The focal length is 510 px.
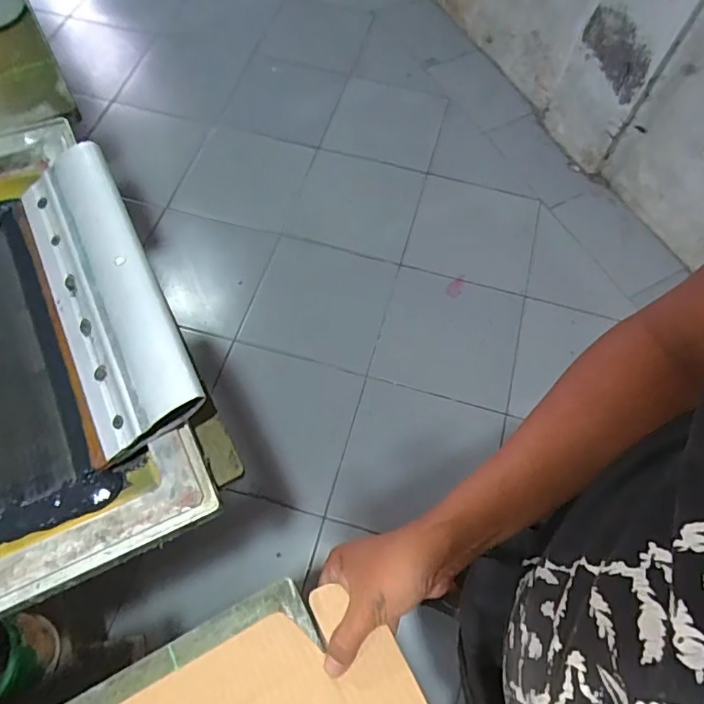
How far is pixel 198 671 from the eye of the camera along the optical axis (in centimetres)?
36.8

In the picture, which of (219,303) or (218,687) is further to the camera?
(219,303)

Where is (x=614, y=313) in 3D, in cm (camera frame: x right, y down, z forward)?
(80.3, -11.8, 157.0)

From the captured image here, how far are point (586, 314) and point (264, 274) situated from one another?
3.237ft

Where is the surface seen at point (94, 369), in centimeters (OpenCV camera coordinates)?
(-21.7, 1.5, 43.2)

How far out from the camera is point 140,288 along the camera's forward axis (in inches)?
17.02

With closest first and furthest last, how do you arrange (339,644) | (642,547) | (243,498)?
(642,547), (339,644), (243,498)

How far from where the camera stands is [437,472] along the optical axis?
4.575ft

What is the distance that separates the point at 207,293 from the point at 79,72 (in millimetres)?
1338

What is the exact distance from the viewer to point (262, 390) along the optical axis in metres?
1.447

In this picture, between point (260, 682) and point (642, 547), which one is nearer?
point (642, 547)

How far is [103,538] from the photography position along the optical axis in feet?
1.258

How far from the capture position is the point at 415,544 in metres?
0.374

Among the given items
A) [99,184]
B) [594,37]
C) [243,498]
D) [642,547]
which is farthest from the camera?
[594,37]

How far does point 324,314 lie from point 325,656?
125.9 centimetres

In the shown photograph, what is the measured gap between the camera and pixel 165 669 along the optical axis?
1.212 ft

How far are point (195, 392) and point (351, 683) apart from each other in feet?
0.790

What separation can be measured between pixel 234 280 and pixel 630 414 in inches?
53.67

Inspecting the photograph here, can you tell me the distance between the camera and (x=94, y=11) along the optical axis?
218.9cm

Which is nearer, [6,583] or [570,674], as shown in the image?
[570,674]

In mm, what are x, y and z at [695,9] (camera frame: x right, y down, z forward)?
(829, -827, 1240)

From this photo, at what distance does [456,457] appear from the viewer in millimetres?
1405

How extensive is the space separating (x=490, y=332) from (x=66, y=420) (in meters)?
1.324
